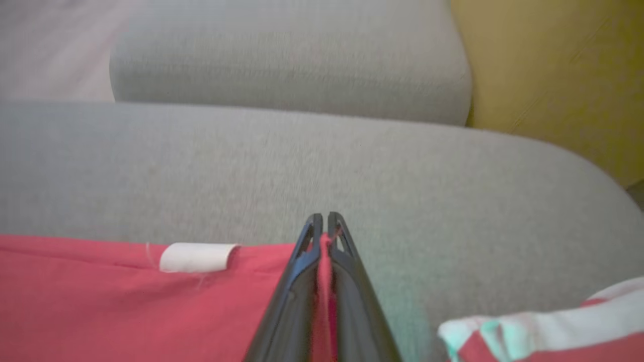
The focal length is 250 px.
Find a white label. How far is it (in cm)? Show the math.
Location: (197, 256)
Endpoints: (160, 257), (228, 258)
Size in the image = √((228 - 160)² + (258 - 257)²) = 68 px
True size ≈ 3.8 cm
Depth = focal length × true size / size in the image = 250 × 3.8 / 68 = 14.0 cm
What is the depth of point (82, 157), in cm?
18.4
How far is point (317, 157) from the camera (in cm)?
20.1
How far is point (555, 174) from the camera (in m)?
0.220
